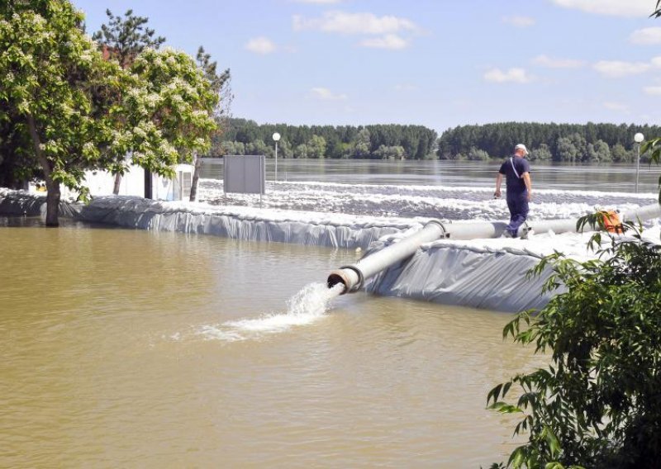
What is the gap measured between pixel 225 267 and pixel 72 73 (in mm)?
11681

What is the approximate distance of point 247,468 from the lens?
5609 millimetres

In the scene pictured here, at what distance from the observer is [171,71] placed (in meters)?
24.7

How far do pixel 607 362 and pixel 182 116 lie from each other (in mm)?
21332

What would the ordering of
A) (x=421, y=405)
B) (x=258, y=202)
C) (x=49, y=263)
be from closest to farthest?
(x=421, y=405), (x=49, y=263), (x=258, y=202)

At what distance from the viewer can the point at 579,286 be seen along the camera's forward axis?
415 centimetres

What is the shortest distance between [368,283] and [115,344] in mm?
4841

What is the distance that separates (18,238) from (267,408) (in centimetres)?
1526

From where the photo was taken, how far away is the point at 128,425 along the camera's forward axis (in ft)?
21.0

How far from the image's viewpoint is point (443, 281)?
39.5ft

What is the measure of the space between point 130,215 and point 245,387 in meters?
17.8

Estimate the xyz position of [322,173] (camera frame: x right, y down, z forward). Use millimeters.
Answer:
(-741, -5730, 77250)

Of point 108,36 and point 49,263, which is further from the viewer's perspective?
point 108,36

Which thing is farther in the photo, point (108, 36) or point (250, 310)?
point (108, 36)

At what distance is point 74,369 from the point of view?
8.07 m

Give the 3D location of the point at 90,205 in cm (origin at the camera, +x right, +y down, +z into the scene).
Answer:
(-769, -94, 2623)

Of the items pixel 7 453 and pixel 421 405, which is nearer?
pixel 7 453

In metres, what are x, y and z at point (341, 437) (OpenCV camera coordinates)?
(0.08, 1.54, 6.23)

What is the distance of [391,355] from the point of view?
882 centimetres

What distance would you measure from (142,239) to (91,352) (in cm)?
1197

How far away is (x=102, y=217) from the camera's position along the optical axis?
84.0ft

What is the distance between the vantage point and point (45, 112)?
22.9m

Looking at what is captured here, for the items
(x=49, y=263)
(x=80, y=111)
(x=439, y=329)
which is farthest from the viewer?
(x=80, y=111)
